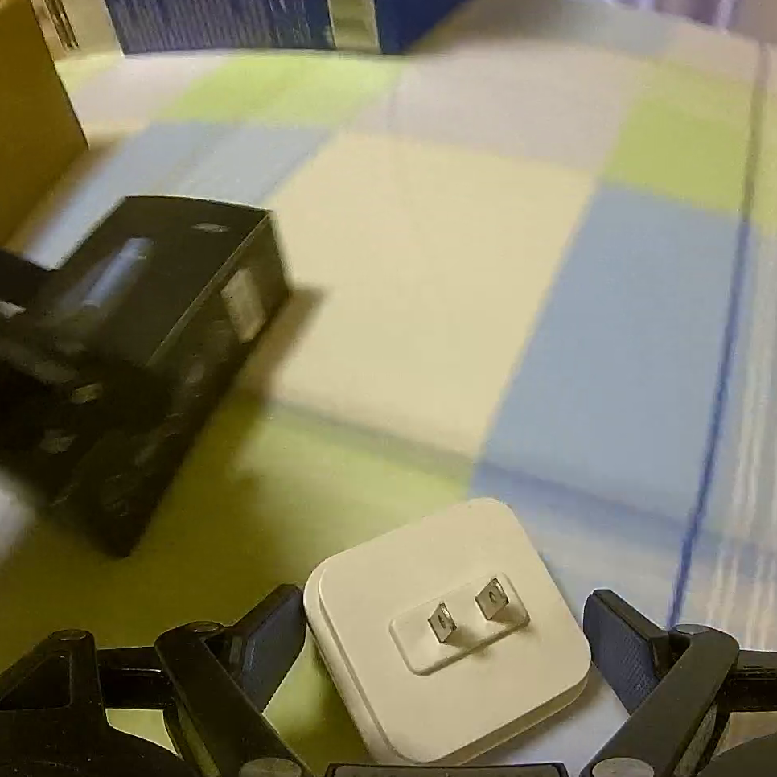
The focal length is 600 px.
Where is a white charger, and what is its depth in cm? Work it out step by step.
Position in the image: (449, 637)
Opposite edges: (338, 689), (553, 582)
Span in pixels = sqrt((553 - 338)^2 + (689 - 582)^2) = 240 px
True span ≈ 5.2 cm
Distance from the camera = focal length * true span / span in pixels = 600 * 5.2 / 240 = 13.0 cm
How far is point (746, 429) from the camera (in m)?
0.198
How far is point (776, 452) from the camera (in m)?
0.193
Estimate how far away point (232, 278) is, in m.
0.181
